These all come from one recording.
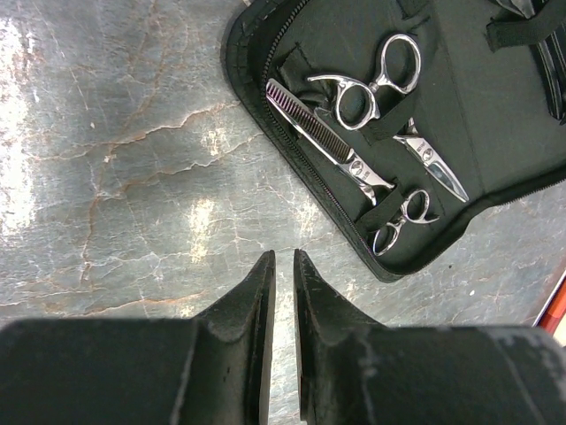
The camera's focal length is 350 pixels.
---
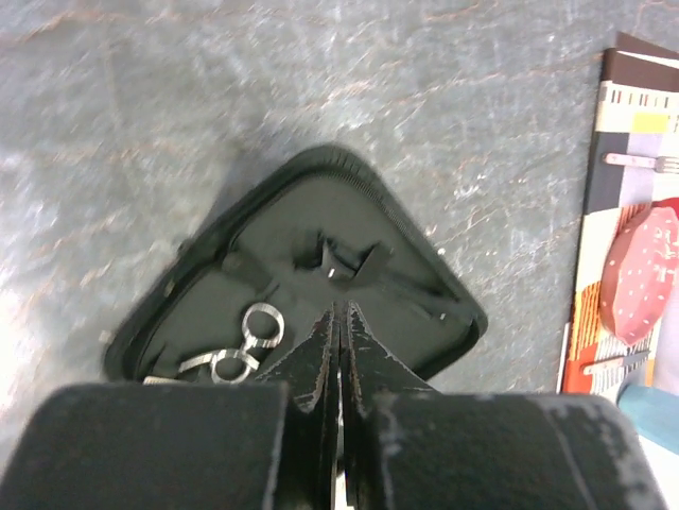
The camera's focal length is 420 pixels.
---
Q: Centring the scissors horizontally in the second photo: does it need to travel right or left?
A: right
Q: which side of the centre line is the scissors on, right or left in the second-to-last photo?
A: right
